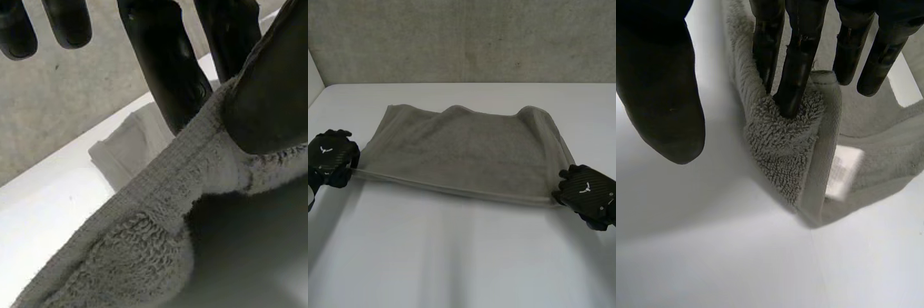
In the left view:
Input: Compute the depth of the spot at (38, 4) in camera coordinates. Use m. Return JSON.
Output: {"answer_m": 0.620}
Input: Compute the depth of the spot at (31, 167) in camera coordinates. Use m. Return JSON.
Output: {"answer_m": 0.652}
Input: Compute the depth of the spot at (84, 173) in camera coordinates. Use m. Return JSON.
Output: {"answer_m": 0.462}
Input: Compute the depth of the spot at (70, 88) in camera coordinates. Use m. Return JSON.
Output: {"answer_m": 0.655}
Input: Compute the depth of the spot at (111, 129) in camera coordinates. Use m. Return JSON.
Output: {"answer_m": 0.610}
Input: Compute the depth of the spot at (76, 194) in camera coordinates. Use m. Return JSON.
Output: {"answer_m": 0.420}
